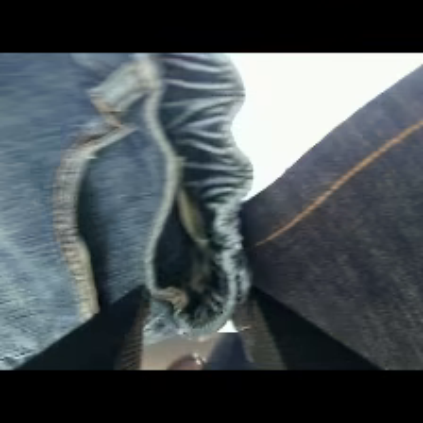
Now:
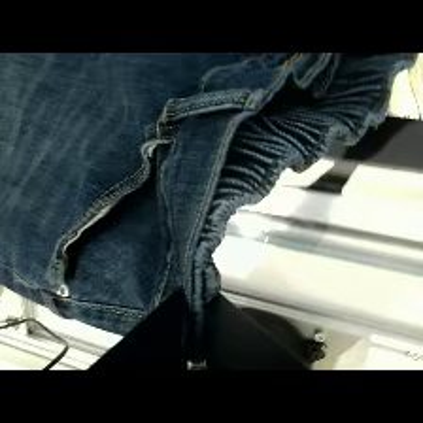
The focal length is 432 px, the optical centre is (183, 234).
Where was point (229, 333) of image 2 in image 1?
on the gripper
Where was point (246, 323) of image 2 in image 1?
on the gripper
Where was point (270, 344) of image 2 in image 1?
on the gripper
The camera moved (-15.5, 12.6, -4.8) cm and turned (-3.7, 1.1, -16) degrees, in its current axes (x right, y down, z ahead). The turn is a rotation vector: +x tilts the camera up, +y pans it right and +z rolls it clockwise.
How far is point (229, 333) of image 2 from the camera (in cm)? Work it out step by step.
Same point in image 1: it moves with the camera, so can't triangulate
Depth ≈ 11.7 cm
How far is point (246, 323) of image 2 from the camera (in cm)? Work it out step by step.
Same point in image 1: it moves with the camera, so can't triangulate
Depth ≈ 12.2 cm
